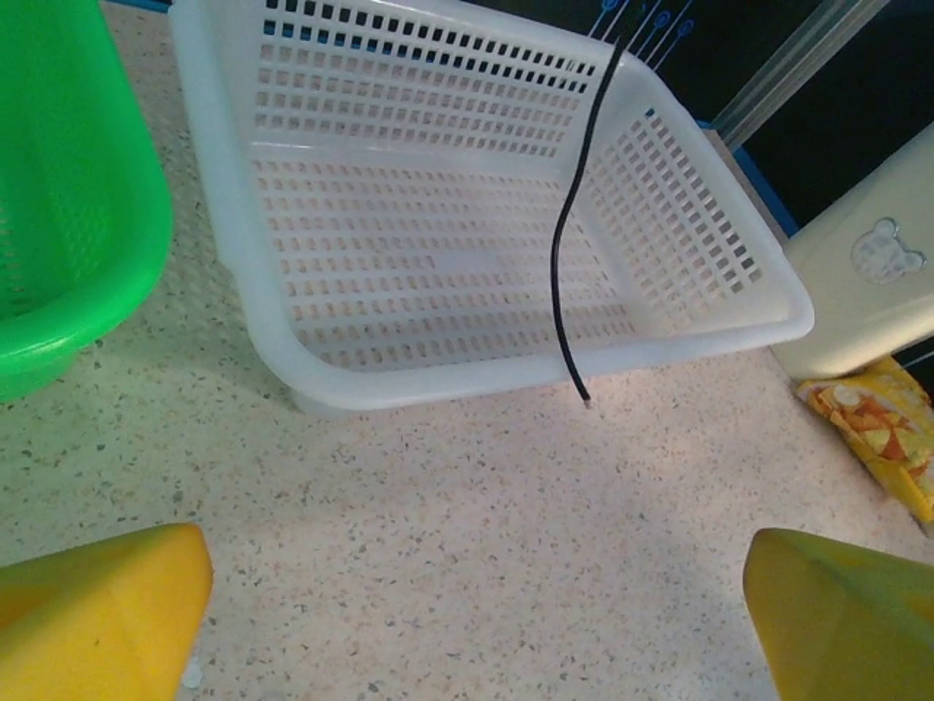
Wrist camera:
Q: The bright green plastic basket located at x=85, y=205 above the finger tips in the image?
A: Yes.
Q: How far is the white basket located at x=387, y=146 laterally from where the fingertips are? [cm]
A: Left: 6.5 cm.
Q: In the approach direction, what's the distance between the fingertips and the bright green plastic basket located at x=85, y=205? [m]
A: 0.167 m.
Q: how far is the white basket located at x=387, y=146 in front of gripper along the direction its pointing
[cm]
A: 36.1 cm.
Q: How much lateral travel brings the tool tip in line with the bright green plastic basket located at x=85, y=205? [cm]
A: Left: 16.4 cm.
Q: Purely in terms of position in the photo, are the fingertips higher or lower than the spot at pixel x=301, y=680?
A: Higher.
